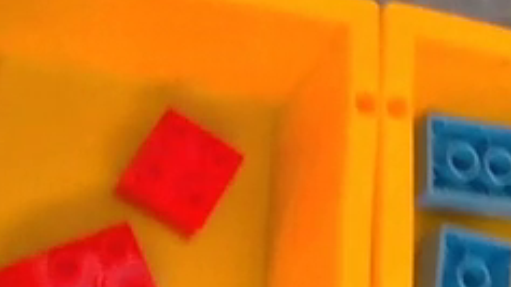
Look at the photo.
Numbering the items starting from the image's right edge, which gets number 1, the small red lego seen at 182,167 or the blue brick seen at 479,167? the blue brick
Which way, left or right in the camera view, would the small red lego seen at 182,167 need to slide to close the horizontal gap with the blue brick seen at 479,167? right
